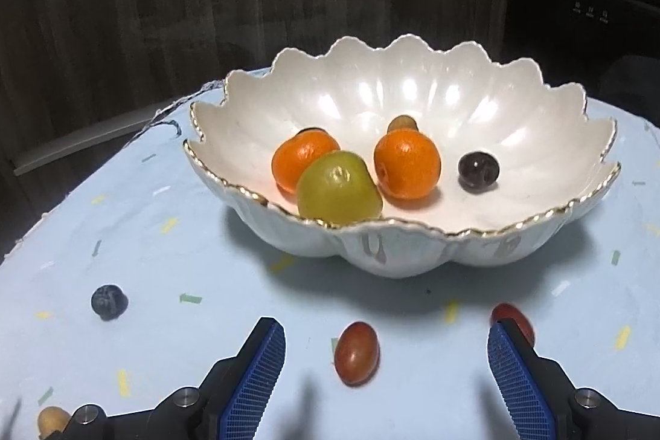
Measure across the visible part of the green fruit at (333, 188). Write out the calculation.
Real span ≈ 4.2 cm
Opposite edges: (296, 197), (372, 180)
Span in pixels = √((372 − 296)² + (197 − 180)²) = 78 px
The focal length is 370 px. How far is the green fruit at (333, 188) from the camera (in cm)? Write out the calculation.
Distance from the camera = focal length × real span / span in pixels = 370 × 4.2 / 78 = 19.9 cm
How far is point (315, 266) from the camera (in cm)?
20.7
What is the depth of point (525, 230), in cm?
13.5
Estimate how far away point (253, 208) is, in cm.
14.5
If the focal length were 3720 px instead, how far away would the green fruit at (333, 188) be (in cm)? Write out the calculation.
Distance from the camera = focal length × real span / span in pixels = 3720 × 4.2 / 78 = 200.3 cm
